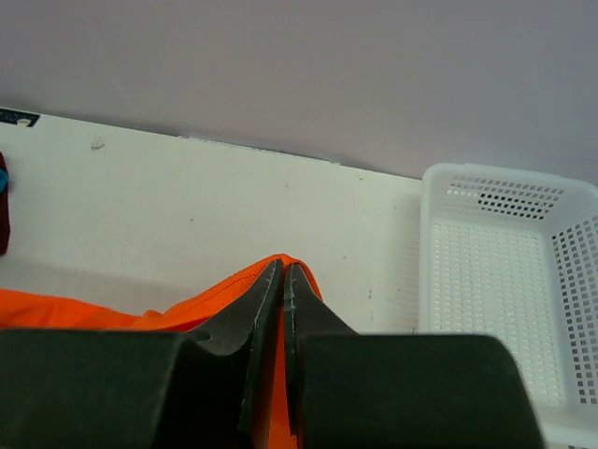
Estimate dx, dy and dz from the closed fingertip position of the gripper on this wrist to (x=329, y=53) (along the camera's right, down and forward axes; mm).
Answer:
(47, -254, 341)

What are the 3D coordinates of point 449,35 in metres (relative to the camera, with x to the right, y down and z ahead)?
(0.179, -0.232, 0.431)

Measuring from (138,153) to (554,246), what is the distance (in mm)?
742

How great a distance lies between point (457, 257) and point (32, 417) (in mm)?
620

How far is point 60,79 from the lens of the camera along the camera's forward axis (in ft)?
2.138

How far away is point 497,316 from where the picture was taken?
54.0 centimetres

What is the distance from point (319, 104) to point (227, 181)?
213 mm

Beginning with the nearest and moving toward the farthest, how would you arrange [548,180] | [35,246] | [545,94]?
[545,94]
[548,180]
[35,246]

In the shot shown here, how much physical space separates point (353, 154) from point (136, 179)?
15.60 inches

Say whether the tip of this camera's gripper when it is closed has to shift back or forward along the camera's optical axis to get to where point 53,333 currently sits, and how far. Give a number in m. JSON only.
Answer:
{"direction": "back", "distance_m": 0.116}

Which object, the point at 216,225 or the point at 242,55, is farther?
the point at 216,225

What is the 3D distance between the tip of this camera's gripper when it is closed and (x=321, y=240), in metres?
0.456

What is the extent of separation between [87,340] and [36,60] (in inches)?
31.04

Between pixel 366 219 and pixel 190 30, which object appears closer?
pixel 190 30

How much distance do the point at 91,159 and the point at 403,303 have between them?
2.028ft

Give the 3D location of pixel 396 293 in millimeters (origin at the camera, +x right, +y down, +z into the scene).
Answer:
(149, 96, 559)

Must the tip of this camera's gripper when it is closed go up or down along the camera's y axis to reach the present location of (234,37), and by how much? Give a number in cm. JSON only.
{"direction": "up", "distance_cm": 28.1}

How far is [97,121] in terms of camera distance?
73.6cm

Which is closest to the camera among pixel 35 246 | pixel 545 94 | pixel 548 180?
pixel 545 94

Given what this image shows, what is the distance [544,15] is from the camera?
0.390m

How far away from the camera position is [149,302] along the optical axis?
0.558 metres

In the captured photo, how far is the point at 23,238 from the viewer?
612 mm

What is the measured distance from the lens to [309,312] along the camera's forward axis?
0.091 m

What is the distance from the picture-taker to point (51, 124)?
0.729 m

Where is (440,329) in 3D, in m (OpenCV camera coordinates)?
(0.206, 0.145, 0.532)

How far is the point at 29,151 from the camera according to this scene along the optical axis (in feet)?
2.296

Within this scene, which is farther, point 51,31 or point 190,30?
point 51,31
